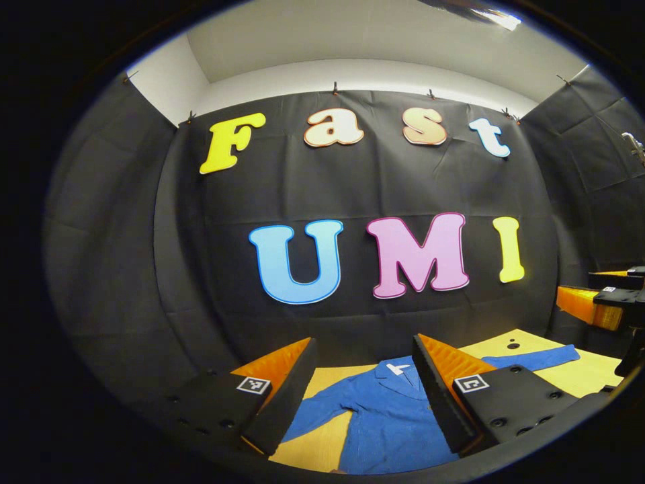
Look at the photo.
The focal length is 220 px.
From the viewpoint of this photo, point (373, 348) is 0.699 m away.
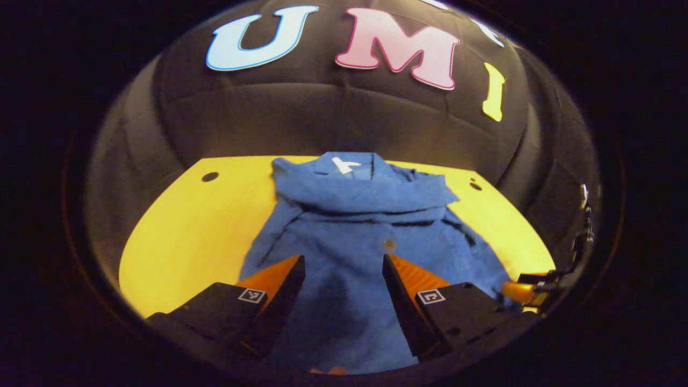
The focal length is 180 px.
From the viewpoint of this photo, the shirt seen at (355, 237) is 0.267 m away.
